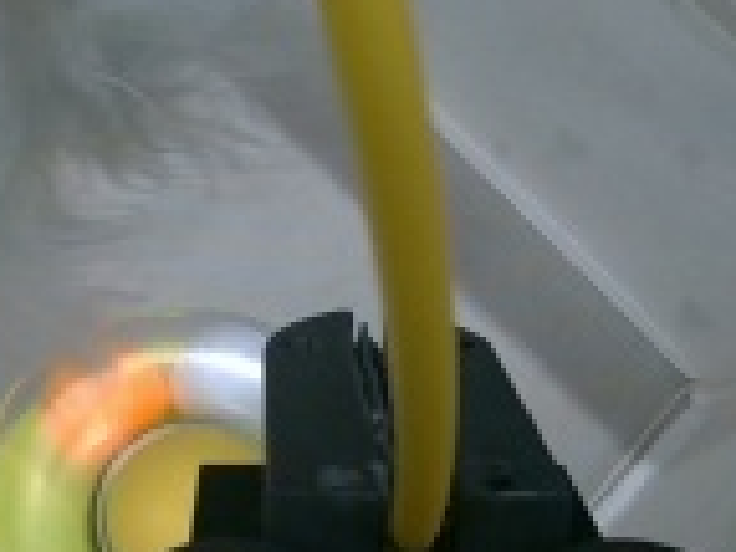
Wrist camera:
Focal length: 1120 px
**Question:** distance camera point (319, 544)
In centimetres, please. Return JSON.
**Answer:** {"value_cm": 8.2}

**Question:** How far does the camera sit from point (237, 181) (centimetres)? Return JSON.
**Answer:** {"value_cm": 50.3}

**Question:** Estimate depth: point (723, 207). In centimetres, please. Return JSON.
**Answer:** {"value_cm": 44.0}

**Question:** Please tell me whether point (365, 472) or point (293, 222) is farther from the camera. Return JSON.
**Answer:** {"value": "point (293, 222)"}

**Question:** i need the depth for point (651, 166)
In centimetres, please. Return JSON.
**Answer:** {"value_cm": 45.7}

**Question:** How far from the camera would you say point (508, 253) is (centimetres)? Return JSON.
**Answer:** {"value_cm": 52.0}

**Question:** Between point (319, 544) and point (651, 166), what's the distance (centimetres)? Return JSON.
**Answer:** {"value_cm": 39.7}

